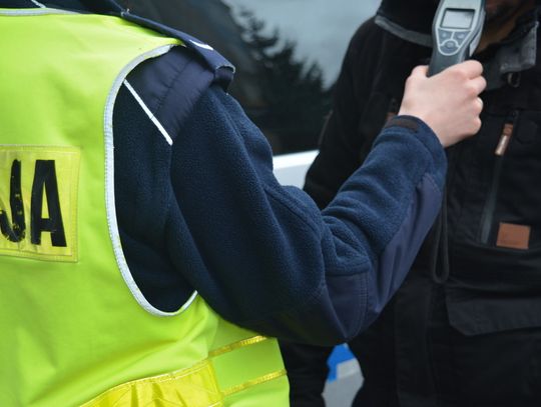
The jacket zipper near (x=496, y=177) has a depth from the camera of 1.63 metres.
Seen from the camera, the fleece sleeve lies at a depth of 1.25 metres.
As the crow flies, the black letter on vest near (x=52, y=204) to the fleece sleeve near (x=290, y=231) is 0.27 metres.
